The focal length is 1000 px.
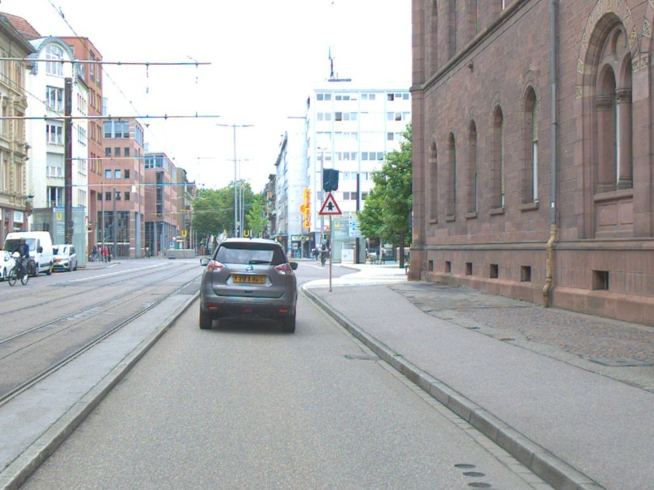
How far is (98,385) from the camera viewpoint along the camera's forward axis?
9362 mm

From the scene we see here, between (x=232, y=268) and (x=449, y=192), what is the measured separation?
18555 mm

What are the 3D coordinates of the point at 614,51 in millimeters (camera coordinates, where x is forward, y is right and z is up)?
(20151, 5674, 3653)

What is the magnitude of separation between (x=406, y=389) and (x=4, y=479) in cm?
585

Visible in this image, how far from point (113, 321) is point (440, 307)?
7.51 m

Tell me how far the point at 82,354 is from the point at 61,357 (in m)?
0.27

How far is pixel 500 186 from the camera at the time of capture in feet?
94.3

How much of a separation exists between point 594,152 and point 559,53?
2.86m

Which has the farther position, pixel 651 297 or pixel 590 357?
pixel 651 297

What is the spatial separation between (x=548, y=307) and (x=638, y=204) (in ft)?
9.59

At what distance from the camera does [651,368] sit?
1090 centimetres

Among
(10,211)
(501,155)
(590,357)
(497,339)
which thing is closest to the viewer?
(590,357)

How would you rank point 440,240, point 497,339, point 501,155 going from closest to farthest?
point 497,339 → point 501,155 → point 440,240

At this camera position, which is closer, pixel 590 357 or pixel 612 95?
pixel 590 357

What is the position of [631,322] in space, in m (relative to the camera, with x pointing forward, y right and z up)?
(16.92, 5.05, -1.23)

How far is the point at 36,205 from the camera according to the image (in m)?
76.6

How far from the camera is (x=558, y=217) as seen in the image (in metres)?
22.6

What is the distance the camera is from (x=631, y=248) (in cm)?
1835

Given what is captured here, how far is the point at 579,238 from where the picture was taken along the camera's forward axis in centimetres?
2121

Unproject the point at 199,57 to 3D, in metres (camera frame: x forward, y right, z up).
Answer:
(33.72, -4.34, 6.07)

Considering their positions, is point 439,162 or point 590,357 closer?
point 590,357

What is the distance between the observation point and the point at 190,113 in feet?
111

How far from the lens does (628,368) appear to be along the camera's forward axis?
1103 cm
